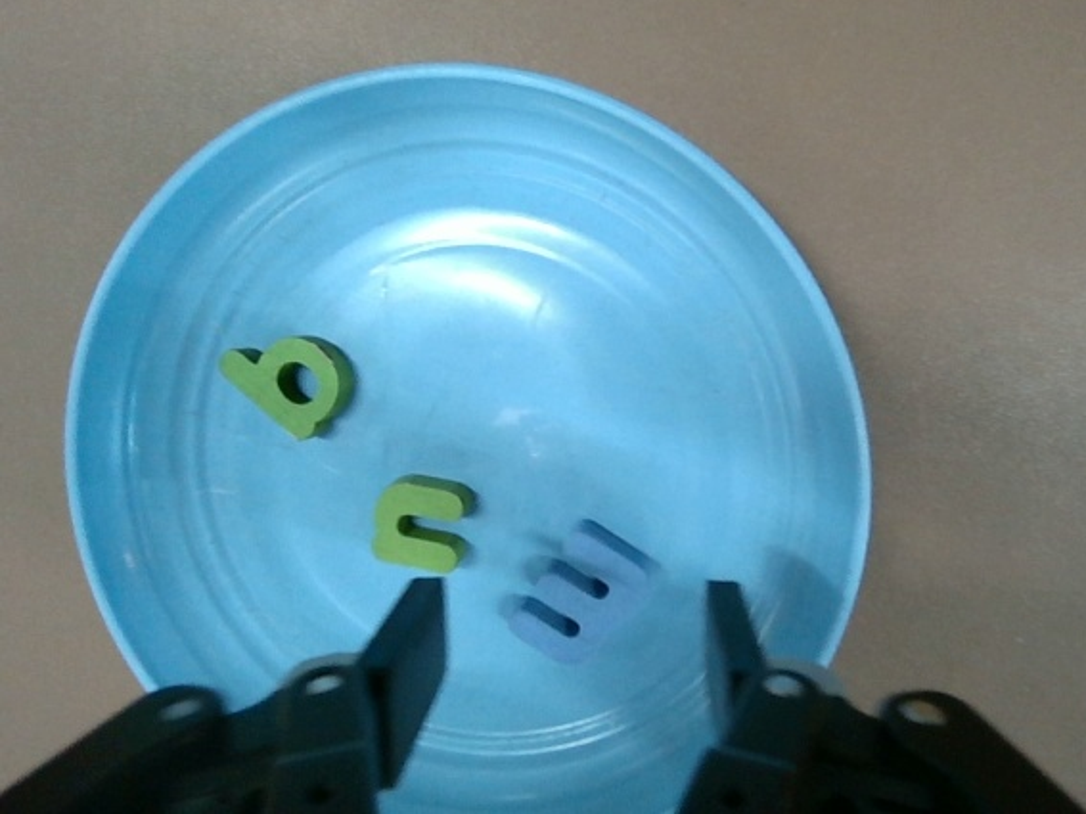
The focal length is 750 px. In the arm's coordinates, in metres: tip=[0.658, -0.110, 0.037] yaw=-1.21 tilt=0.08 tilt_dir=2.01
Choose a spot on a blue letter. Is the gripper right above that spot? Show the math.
Blue letter: at (581, 588)
Where the gripper would land: (587, 591)
Gap right in the image ~ -0.001 m
Gap up in the image ~ 0.000 m
Image right, in the arm's axes = (cos(yaw), sin(yaw)) = (cos(-1.21), sin(-1.21)) = (0.353, -0.936)
Image up, in the arm's axes = (-sin(yaw), cos(yaw)) = (0.936, 0.353)
Move = gap right * image right + gap up * image up = -0.001 * (0.353, -0.936) + 0.000 * (0.936, 0.353) = (0.000, 0.001) m
Target = tip + move = (0.658, -0.110) + (0.000, 0.001) = (0.658, -0.109) m
Distance to move = sqrt(0.000**2 + 0.001**2) = 0.001 m
Lined up (within 0.02 m)? 0.001 < 0.02, so yes
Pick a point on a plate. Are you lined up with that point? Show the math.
Plate: at (575, 221)
Where the gripper would land: (587, 591)
Gap right in the image ~ 0.000 m
Gap up in the image ~ 0.094 m
Image right, in the arm's axes = (cos(yaw), sin(yaw)) = (cos(-1.21), sin(-1.21)) = (0.353, -0.936)
Image up, in the arm's axes = (-sin(yaw), cos(yaw)) = (0.936, 0.353)
Move = gap right * image right + gap up * image up = 0.000 * (0.353, -0.936) + 0.094 * (0.936, 0.353) = (0.088, 0.033) m
Target = tip + move = (0.658, -0.110) + (0.088, 0.033) = (0.746, -0.077) m
Distance to move = sqrt(0.088**2 + 0.033**2) = 0.094 m
Lined up (within 0.02 m)? 0.094 >= 0.02, so no
